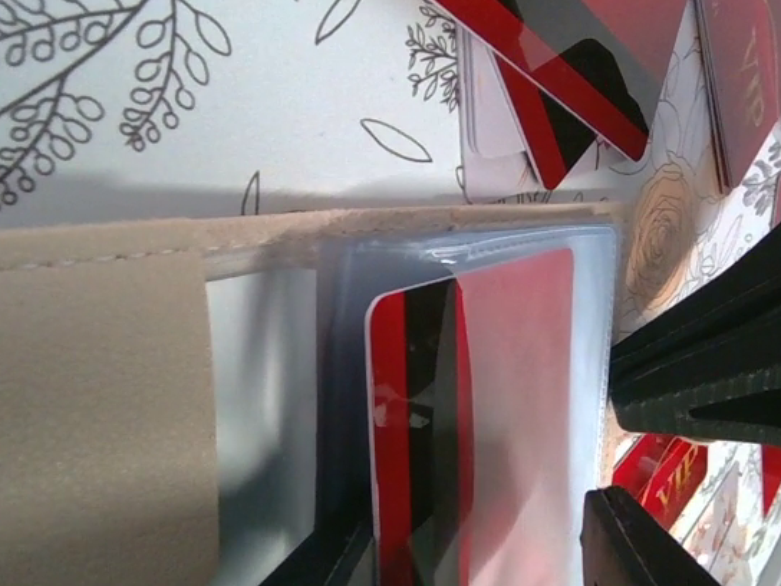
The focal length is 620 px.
What would it take, sideways and vertically, for the arm to point at the card holder @ 49,497? Measure in cm. A rough figure will do. Left by 5 cm / up by 3 cm
from the fingertips, is the red VIP card @ 577,12 under 5.7 cm away
Yes or no? No
how far away is the card holder @ 49,497 from the camera in this shot
Measure in cm. A rough figure will do. 6 cm
